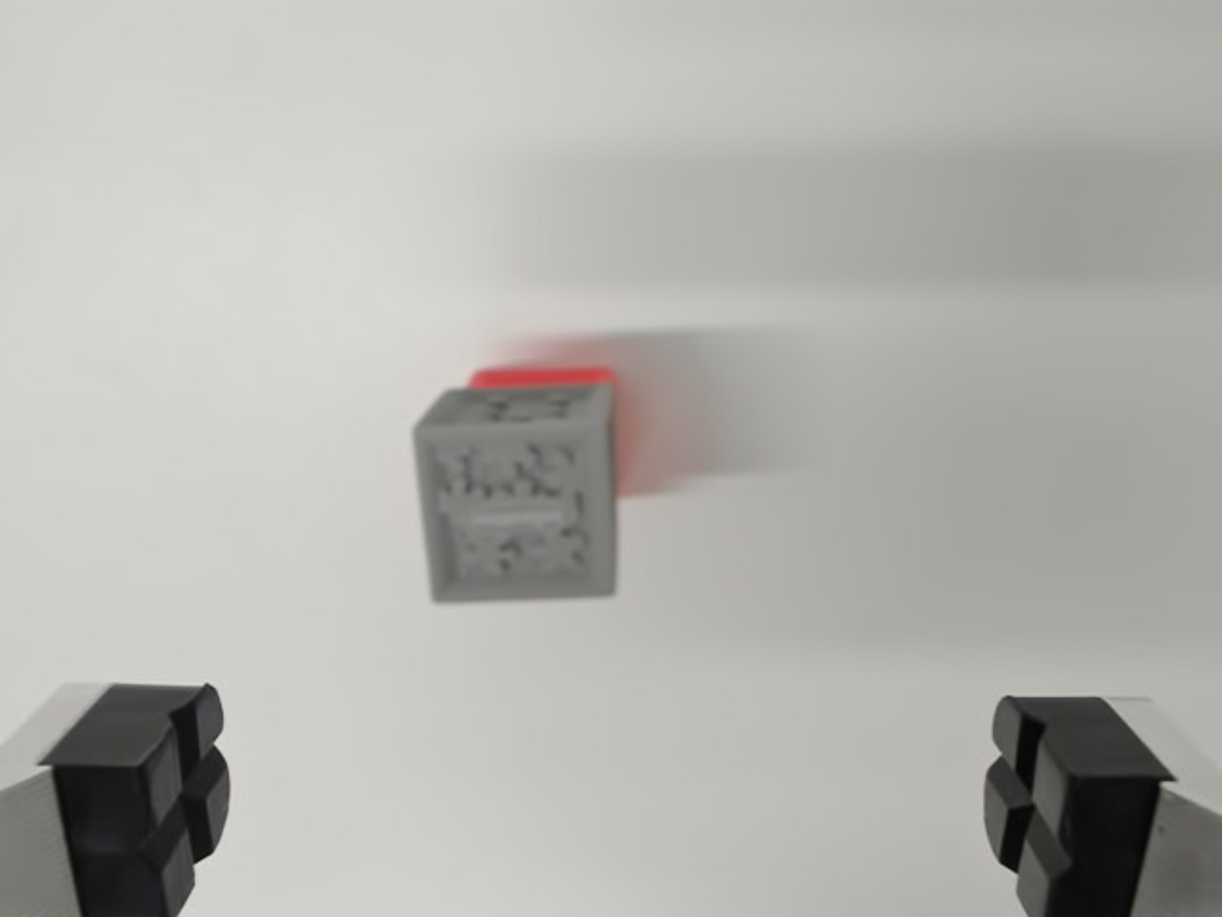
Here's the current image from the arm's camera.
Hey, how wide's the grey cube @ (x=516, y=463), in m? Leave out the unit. 0.055
